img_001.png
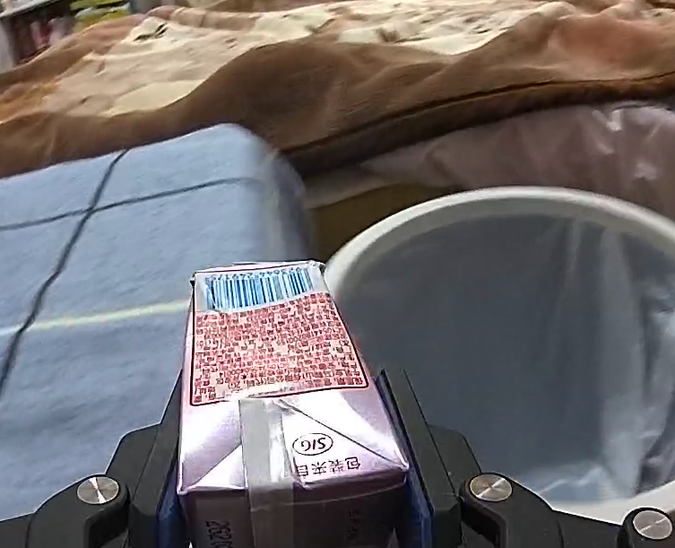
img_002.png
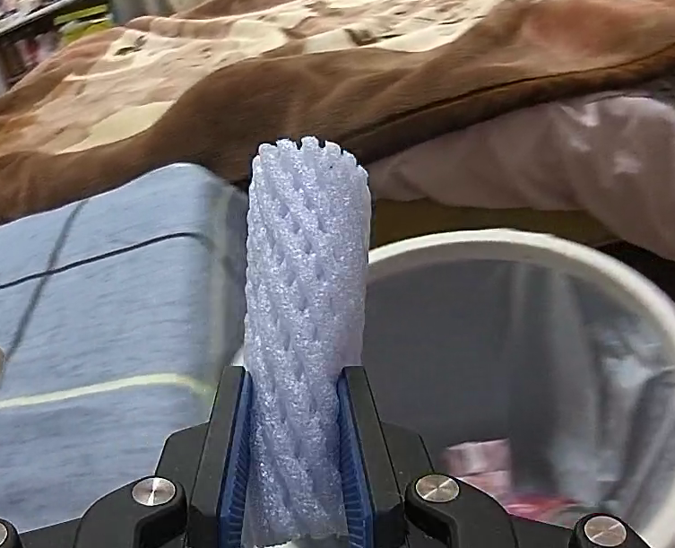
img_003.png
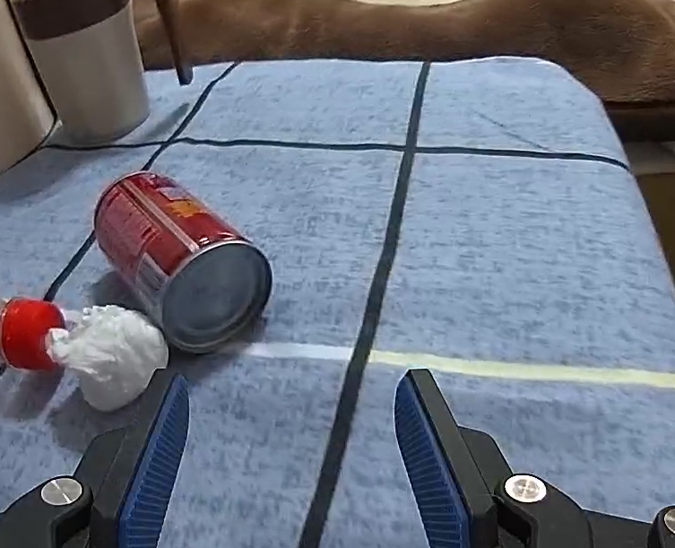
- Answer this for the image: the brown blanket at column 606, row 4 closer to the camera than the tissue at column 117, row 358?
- no
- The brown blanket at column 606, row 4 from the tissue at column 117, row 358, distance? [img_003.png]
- 22.0 inches
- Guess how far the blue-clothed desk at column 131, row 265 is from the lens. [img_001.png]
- 13.2 inches
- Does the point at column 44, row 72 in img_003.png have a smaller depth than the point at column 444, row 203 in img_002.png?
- yes
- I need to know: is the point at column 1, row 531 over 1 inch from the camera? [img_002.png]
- yes
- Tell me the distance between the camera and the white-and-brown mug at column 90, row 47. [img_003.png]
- 12.7 inches
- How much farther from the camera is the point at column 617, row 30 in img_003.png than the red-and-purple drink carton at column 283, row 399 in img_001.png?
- 15.0 inches
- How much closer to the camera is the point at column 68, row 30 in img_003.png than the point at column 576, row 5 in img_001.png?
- 34.4 inches
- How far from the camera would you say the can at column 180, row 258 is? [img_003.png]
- 7.7 inches
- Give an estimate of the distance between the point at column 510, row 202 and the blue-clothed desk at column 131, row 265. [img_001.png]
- 9.7 inches
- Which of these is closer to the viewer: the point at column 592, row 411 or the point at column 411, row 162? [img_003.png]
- the point at column 592, row 411
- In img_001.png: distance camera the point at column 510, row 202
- 13.5 inches
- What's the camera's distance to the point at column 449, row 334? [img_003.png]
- 8.5 inches
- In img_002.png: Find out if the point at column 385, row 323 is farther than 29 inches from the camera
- no
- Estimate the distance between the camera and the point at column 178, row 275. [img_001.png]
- 12.5 inches
